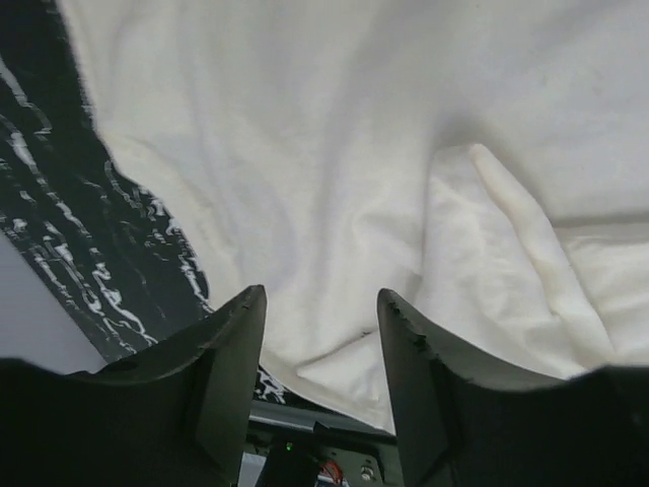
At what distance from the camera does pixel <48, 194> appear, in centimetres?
33.2cm
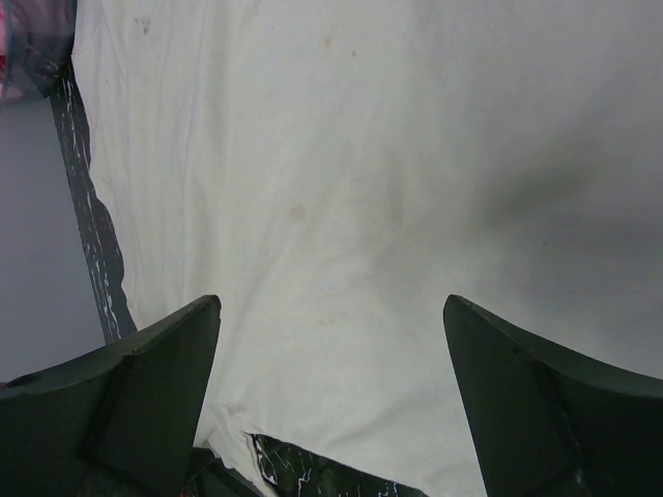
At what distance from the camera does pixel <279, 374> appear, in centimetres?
29.9cm
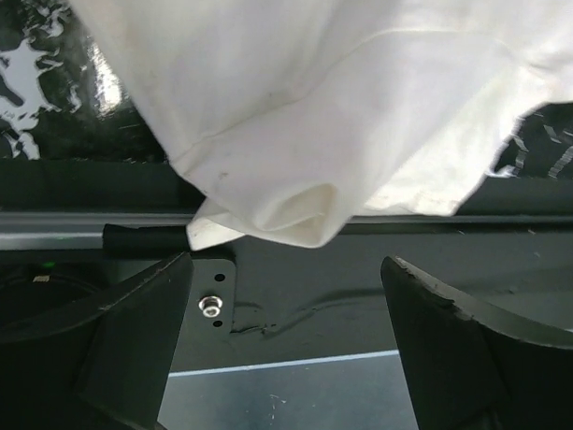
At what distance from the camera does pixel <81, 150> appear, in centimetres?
17.0cm
